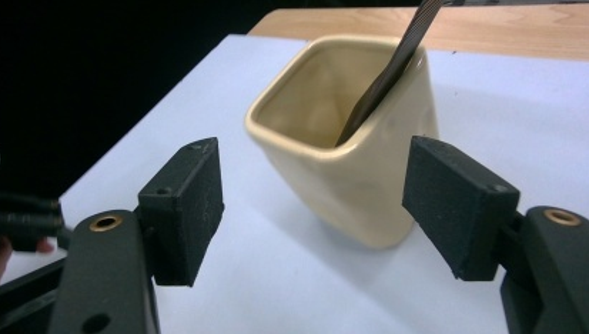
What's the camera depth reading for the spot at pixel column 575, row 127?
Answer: 8.2 inches
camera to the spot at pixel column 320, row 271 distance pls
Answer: 8.9 inches
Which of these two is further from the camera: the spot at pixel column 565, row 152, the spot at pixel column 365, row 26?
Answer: the spot at pixel column 365, row 26
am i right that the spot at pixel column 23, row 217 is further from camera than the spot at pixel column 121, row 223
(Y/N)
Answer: Y
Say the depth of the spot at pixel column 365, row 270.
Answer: 8.4 inches
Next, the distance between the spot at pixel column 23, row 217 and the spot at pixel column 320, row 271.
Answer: 9.7 inches
